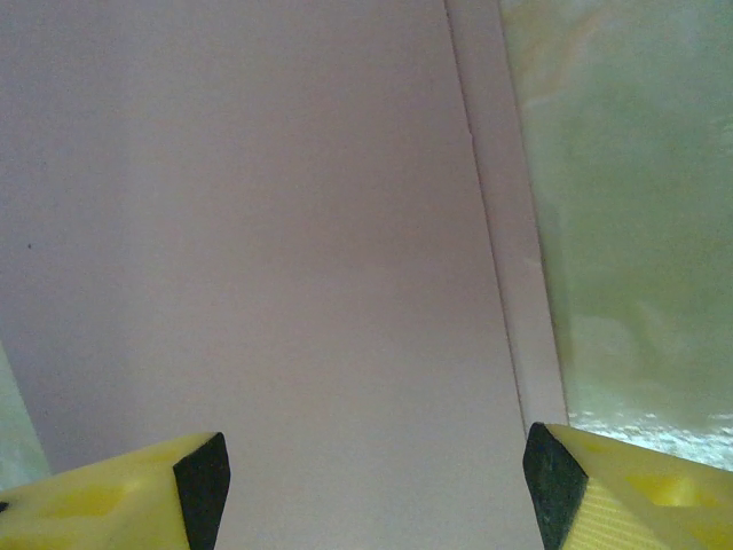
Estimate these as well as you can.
Q1. does the point at (160,394) sit closer to the lens than the point at (347,505) does
A1. no

Q2. does the point at (591,422) sit closer to the lens than the point at (140,39) does
A2. yes

Q3. does the point at (678,204) sit closer to the lens than the point at (75,253) does
A3. yes

Q4. Report the depth value at the point at (205,301). Reply in plain English.
A4. 6.4 inches, roughly.

